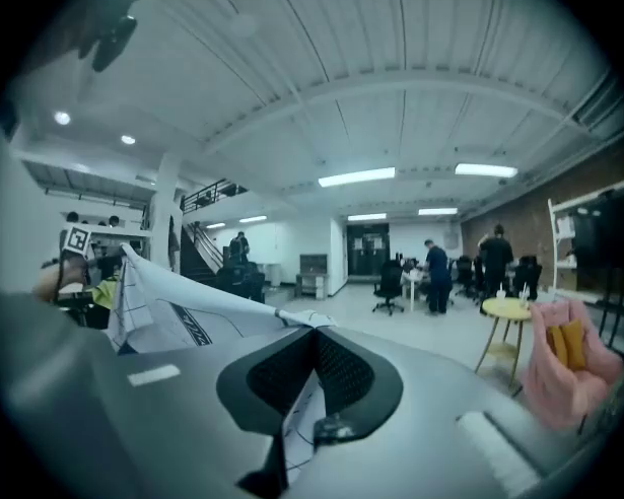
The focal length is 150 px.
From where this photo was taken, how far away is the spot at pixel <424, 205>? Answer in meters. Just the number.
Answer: 3.635
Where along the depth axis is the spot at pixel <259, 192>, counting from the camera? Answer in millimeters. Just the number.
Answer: 2949
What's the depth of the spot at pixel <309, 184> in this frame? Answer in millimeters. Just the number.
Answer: 3112
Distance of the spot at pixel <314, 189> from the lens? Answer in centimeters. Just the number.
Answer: 310.0
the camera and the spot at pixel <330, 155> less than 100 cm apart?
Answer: No.
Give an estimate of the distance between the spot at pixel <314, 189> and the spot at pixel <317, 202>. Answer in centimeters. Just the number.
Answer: 107.0
